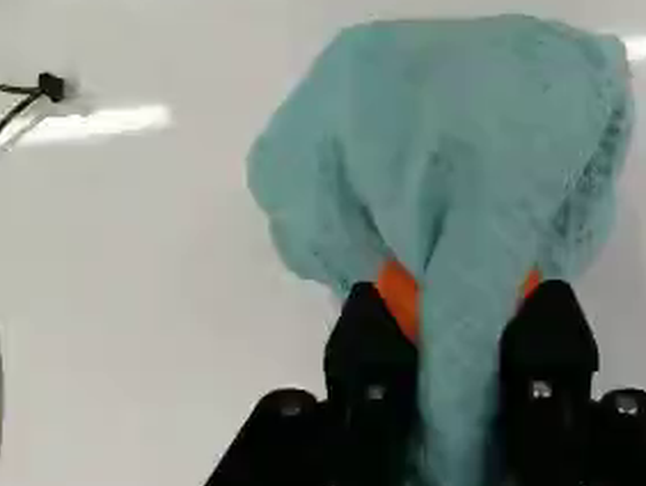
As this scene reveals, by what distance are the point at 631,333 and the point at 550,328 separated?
0.628ft

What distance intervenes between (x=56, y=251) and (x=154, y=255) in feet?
0.172

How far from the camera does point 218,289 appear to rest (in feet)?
1.065

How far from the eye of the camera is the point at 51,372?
0.333 m

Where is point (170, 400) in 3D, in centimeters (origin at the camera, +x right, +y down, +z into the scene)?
(-7.5, 7.9, 32.2)

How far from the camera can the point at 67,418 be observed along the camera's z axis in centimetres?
32.9

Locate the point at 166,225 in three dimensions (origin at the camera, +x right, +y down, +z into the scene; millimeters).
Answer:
(-84, -11, 334)

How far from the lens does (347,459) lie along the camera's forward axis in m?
0.118

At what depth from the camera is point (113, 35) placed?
0.352 metres

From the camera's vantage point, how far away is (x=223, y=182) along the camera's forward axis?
0.331 meters

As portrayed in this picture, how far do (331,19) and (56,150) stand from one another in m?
0.173

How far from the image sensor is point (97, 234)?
0.340 metres

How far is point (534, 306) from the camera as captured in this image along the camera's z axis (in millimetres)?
125

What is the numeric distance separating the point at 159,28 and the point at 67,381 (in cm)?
20.3

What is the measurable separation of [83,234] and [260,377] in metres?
0.126

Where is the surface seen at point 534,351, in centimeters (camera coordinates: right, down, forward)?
(4.6, 2.4, 11.6)

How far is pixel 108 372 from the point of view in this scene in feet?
1.078

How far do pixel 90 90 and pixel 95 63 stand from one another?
0.017 meters
